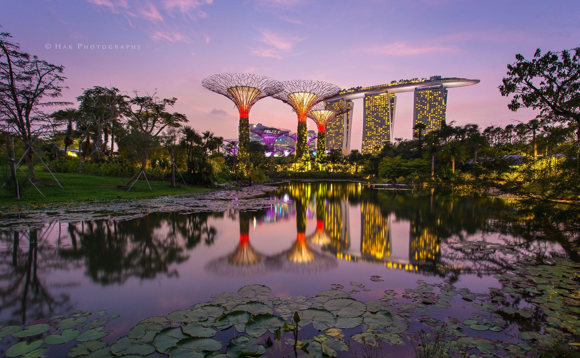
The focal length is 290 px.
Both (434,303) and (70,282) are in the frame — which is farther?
(70,282)

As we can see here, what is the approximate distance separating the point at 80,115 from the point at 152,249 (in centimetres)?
3036

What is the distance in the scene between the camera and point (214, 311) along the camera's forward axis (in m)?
3.46

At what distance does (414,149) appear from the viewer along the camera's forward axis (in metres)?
53.7

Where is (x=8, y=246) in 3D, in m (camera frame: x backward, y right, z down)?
(-6.36, -6.25, 1.51)

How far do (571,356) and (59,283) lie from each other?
20.8ft

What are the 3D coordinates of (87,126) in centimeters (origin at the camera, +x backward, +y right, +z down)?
(-2830, -2003, -519)

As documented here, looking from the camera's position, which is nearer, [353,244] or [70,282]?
[70,282]

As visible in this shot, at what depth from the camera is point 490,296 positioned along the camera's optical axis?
409cm

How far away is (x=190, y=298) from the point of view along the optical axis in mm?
4047

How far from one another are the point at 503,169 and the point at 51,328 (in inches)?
265

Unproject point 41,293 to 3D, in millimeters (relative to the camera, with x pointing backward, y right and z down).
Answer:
(-4137, -3593, 1664)

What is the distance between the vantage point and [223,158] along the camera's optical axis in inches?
1512

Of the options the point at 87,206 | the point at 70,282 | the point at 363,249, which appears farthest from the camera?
the point at 87,206

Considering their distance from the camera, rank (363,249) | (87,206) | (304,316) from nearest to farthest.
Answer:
(304,316), (363,249), (87,206)

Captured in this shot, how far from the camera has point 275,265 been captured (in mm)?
5633

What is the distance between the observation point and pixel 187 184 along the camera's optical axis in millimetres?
24953

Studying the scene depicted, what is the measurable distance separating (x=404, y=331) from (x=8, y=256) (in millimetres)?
7364

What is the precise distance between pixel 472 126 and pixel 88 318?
61.7 m

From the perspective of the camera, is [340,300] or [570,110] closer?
[340,300]

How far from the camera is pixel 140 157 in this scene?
830 inches

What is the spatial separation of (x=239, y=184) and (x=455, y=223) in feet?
79.6

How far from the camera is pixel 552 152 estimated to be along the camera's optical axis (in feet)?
16.3
